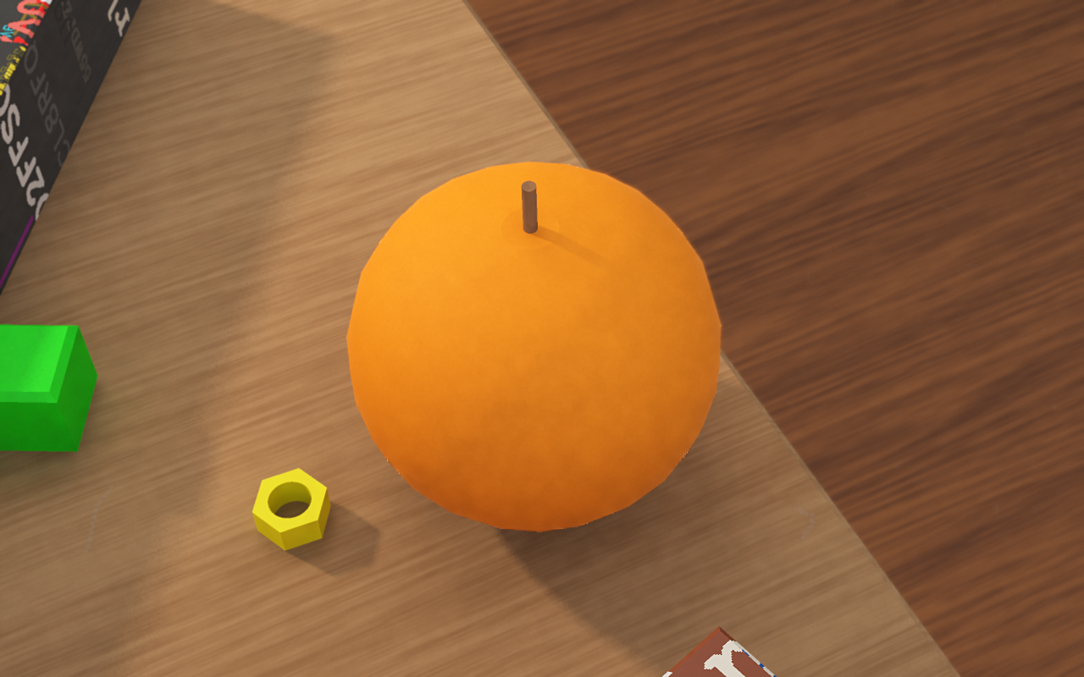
which nearer point x=562, y=287 vs the nut at pixel x=284, y=494	Point x=562, y=287
camera-to-point x=47, y=303 distance	346 mm
camera depth of point x=435, y=307	267 mm
nearest to cam (point x=487, y=478|point x=373, y=239)	Point x=487, y=478
depth reading for point x=728, y=492	312 mm
point x=435, y=307 distance from the nut at pixel x=284, y=494	64 mm
